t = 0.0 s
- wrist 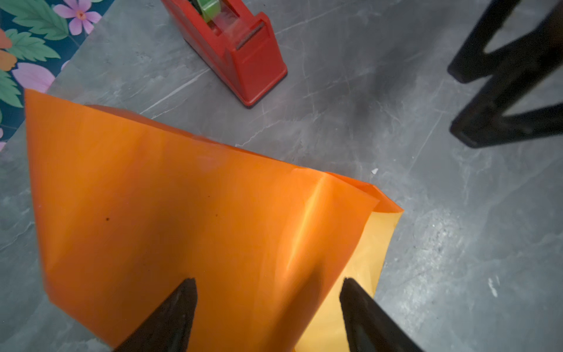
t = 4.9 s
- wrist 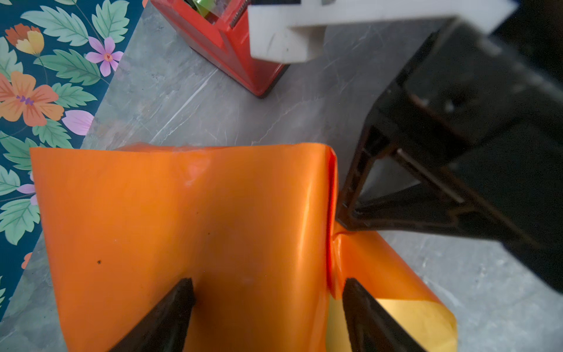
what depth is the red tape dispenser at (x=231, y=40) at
14.5 cm.
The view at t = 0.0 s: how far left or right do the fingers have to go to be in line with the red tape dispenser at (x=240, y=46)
Left by 2.7 cm.
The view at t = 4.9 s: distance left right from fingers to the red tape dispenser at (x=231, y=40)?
Left by 3.0 cm.
